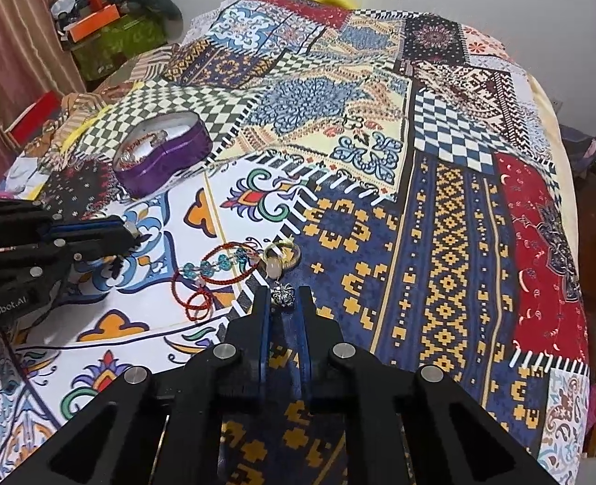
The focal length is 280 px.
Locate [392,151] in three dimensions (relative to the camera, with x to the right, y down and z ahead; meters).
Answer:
(0.077, -0.072, 0.211)

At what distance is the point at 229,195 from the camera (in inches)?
7.10

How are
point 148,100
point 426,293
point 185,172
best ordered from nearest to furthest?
point 426,293 → point 185,172 → point 148,100

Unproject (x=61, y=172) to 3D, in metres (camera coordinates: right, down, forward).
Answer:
(-0.337, -0.095, 0.295)

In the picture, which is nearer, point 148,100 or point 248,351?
point 248,351

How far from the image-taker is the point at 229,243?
0.518 ft

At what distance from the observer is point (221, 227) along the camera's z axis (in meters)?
0.166

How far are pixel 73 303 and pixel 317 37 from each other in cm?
59.1

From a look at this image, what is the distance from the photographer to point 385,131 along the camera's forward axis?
222 millimetres

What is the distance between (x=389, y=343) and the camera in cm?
12.6

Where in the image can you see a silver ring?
(283,295)

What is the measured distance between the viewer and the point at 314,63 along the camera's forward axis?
16.31 inches

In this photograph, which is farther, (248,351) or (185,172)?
(185,172)

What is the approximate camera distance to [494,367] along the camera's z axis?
4.55 inches

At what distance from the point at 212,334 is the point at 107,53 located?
1643mm

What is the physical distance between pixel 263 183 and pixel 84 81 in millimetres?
1895

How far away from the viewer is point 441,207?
0.189 metres

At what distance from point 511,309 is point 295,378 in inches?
5.26
